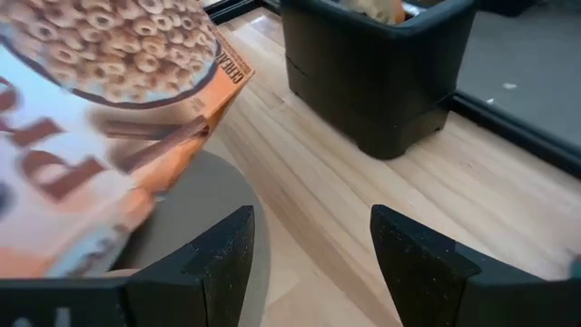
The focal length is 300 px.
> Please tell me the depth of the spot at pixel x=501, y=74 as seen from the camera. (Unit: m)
About 1.632 m
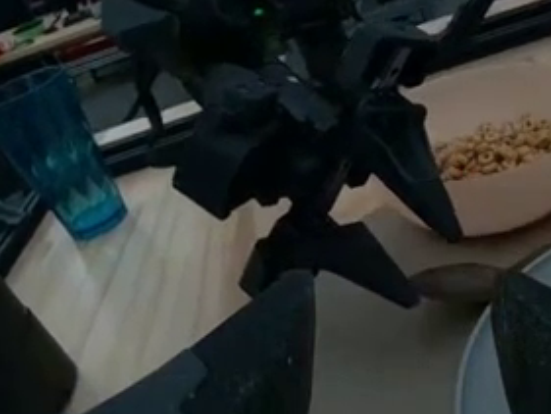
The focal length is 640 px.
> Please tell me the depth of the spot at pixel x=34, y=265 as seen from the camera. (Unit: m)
About 0.664 m
